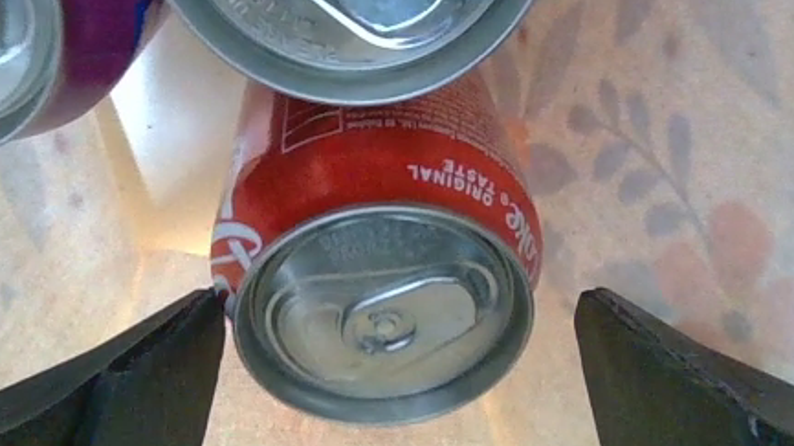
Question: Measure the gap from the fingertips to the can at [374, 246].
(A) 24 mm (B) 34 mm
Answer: (B) 34 mm

